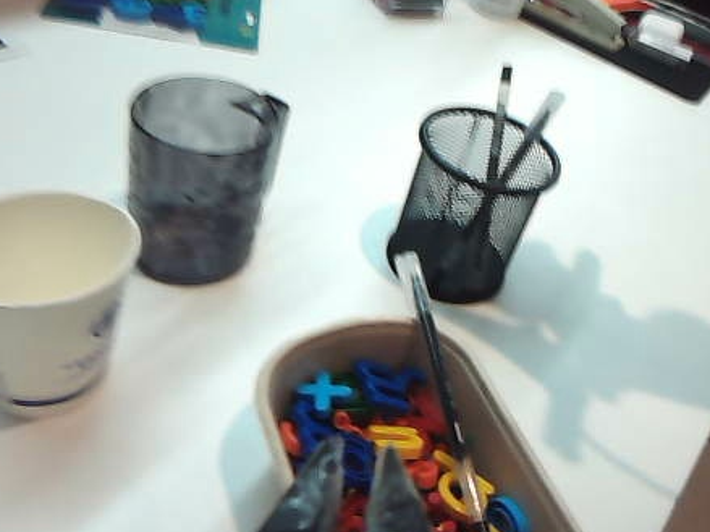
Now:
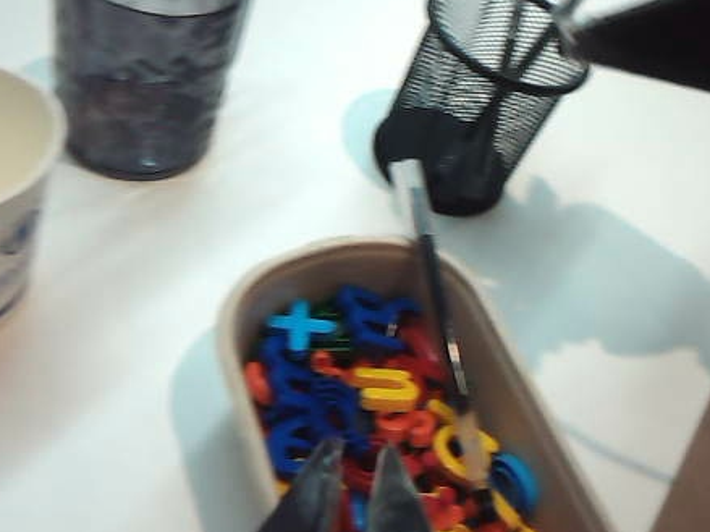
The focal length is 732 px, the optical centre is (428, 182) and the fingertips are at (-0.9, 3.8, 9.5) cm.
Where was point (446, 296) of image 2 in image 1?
[444, 363]
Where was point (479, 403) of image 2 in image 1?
[477, 453]
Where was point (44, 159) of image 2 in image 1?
[126, 260]
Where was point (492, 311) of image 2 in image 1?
[486, 376]
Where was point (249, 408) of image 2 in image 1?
[283, 458]
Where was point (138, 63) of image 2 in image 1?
[194, 191]
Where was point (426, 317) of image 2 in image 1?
[429, 383]
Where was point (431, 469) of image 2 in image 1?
[436, 507]
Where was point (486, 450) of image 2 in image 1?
[483, 492]
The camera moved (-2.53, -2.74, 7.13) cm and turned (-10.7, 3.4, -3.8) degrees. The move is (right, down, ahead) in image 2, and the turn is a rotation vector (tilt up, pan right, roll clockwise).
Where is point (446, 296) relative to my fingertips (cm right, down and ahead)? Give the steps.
In image 1: (444, 363)
Lens distortion: small
With the camera's turn undone = (444, 363) rotated by (10.7, -3.4, 3.8) degrees = (393, 222)
Shift in y = 222 − 296 = -74 px
Pixels from centre = 222 − 182 = 40 px
Depth = (focal length × move down − pixels from centre × move ahead) ÷ shift = (732 × (-2.74) − 40 × 7.13) ÷ (-74) = (-2005.68 − 285.2) ÷ (-74) = -2290.88 ÷ (-74) = 31.0 cm
Right of the camera = (x − centre x) × depth ÷ focal length = (446 − 428) × 31.0 ÷ 732 = 0.8 cm
Down from the camera = (y − centre y) × depth ÷ focal length = (296 − 182) × 31.0 ÷ 732 = 4.8 cm
From the fingertips = (right, down, depth) − fingertips = (0.8, 4.8, 31.0) − (-0.9, 3.8, 9.5) = (1.7, 1.0, 21.5) cm
Would the fingertips close on that exact spot? no
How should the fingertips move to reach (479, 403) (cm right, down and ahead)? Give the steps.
In image 1: (477, 453)
Lens distortion: small
With the camera's turn undone = (477, 453) rotated by (10.7, -3.4, 3.8) degrees = (419, 307)
Shift in y = 307 − 403 = -96 px
Pixels from centre = 307 − 182 = 125 px
Depth = (focal length × move down − pixels from centre × move ahead) ÷ shift = (732 × (-2.74) − 125 × 7.13) ÷ (-96) = (-2005.68 − 891.25) ÷ (-96) = -2896.93 ÷ (-96) = 30.2 cm
Right of the camera = (x − centre x) × depth ÷ focal length = (479 − 428) × 30.2 ÷ 732 = 2.1 cm
Down from the camera = (y − centre y) × depth ÷ focal length = (403 − 182) × 30.2 ÷ 732 = 9.1 cm
From the fingertips = (right, down, depth) − fingertips = (2.1, 9.1, 30.2) − (-0.9, 3.8, 9.5) = (3.0, 5.3, 20.7) cm
Would the fingertips close on that exact spot? no
